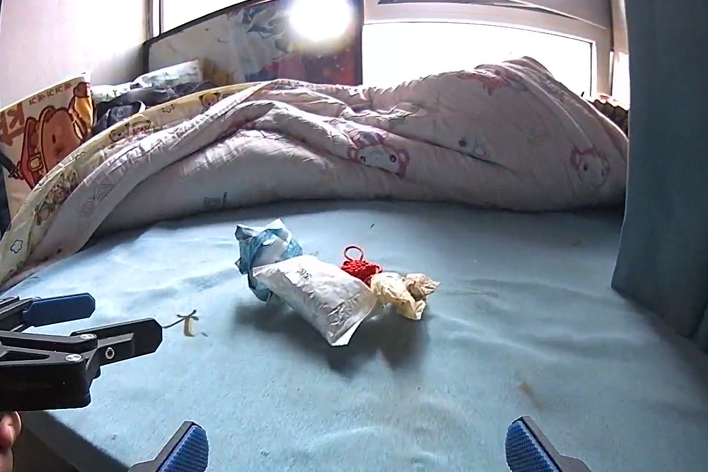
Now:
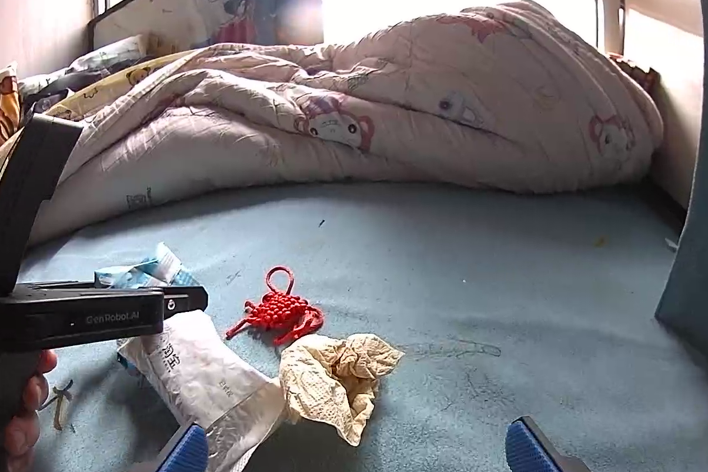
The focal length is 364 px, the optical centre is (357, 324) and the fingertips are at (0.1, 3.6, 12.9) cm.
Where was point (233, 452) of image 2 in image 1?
[348, 322]
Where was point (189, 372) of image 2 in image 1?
[320, 281]
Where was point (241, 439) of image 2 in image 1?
[352, 316]
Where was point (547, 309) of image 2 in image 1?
[533, 277]
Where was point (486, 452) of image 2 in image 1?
[491, 337]
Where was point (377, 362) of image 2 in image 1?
[425, 287]
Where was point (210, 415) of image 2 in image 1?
[336, 301]
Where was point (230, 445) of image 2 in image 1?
[346, 318]
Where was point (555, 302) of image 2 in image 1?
[538, 274]
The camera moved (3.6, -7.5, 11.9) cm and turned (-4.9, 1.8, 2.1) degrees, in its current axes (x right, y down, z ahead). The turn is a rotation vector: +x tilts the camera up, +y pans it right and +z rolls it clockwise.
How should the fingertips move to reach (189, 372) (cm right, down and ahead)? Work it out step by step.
In image 1: (320, 281)
Lens distortion: noticeable, but triangulation still works here
With the camera's turn undone = (320, 281) rotated by (4.9, -1.8, -2.1) degrees = (306, 250)
Shift in y = 250 - 372 = -122 px
Pixels from centre = 250 - 324 = -74 px
Depth = (focal length × move down - pixels from centre × move ahead) / shift = (364 × (-7.5) - (-74) × 11.9) / (-122) = (-2730 - (-880.6)) / (-122) = -1849.4 / (-122) = 15.2 cm
Right of the camera ≈ -7.6 cm
Down from the camera ≈ 2.2 cm
From the fingertips = (right, down, depth) - fingertips = (-7.6, 2.2, 15.2) - (0.1, 3.6, 12.9) = (-7.7, -1.4, 2.3) cm
Between the fingers? no
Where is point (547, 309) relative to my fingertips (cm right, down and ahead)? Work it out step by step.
In image 1: (533, 277)
Lens distortion: too large to triangulate
Depth by eye ≈ 22.7 cm
Right of the camera ≈ 13.1 cm
Down from the camera ≈ -1.0 cm
From the fingertips = (right, down, depth) - fingertips = (13.1, -1.0, 22.7) - (0.1, 3.6, 12.9) = (13.0, -4.6, 9.8) cm
Between the fingers? no
